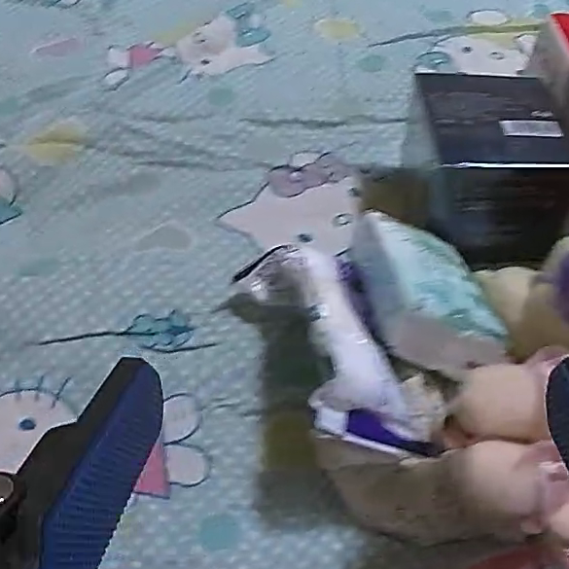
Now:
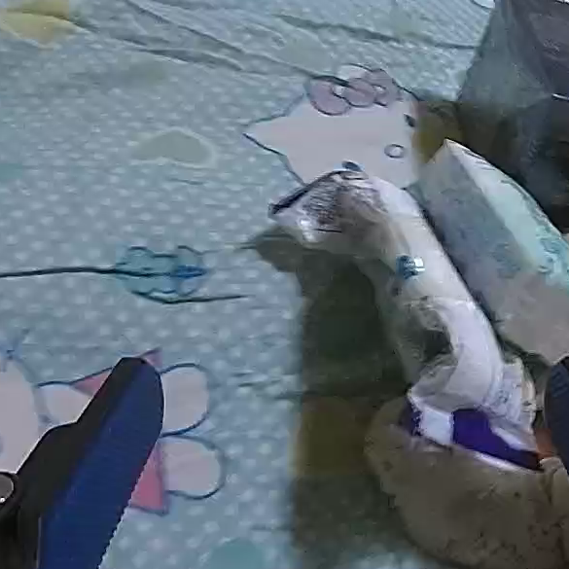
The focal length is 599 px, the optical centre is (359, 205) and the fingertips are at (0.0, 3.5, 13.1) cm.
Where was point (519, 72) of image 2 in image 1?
[426, 145]
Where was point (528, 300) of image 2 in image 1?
[410, 330]
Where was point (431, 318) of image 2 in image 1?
[324, 348]
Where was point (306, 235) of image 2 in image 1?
[260, 296]
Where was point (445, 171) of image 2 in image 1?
[363, 236]
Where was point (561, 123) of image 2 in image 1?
[461, 183]
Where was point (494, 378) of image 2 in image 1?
[376, 386]
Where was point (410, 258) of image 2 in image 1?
[318, 307]
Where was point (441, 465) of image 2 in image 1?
[354, 453]
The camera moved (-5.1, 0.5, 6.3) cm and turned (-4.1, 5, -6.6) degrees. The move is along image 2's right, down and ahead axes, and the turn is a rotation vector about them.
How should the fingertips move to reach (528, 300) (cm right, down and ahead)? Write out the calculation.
Same point in image 1: (410, 330)
Lens distortion: small
Without the rotation = (410, 330) rotated by (4.1, -5, 6.6) degrees = (345, 288)
Parallax in x = 345 − 528 = -183 px
Pixels from centre = 345 − 359 = -14 px
Depth = (focal length × move right − pixels from centre × move ahead) / parallax = (599 × (-5.1) − (-14) × 6.3) / (-183) = (-3054.9 − (-88.2)) / (-183) = -2966.7 / (-183) = 16.2 cm
Right of the camera ≈ 4.8 cm
Down from the camera ≈ 2.6 cm
From the fingertips = (right, down, depth) − fingertips = (4.8, 2.6, 16.2) − (0.0, 3.5, 13.1) = (4.8, -0.9, 3.1) cm
Between the fingers? no
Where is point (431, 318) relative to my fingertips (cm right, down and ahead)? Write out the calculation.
Same point in image 1: (324, 348)
Lens distortion: small
Without the rotation = (324, 348) rotated by (4.1, -5, 6.6) degrees = (258, 297)
Parallax in x = 258 − 431 = -173 px
Pixels from centre = 258 − 359 = -101 px
Depth = (focal length × move right − pixels from centre × move ahead) / parallax = (599 × (-5.1) − (-101) × 6.3) / (-173) = (-3054.9 − (-636.3)) / (-173) = -2418.6 / (-173) = 14.0 cm
Right of the camera = (x − centre x) × depth / focal length = (431 − 359) × 14.0 / 599 = 1.7 cm
Down from the camera = (y − centre y) × depth / focal length = (318 − 205) × 14.0 / 599 = 2.6 cm
From the fingertips = (right, down, depth) − fingertips = (1.7, 2.6, 14.0) − (0.0, 3.5, 13.1) = (1.7, -0.9, 0.9) cm
Between the fingers? maybe
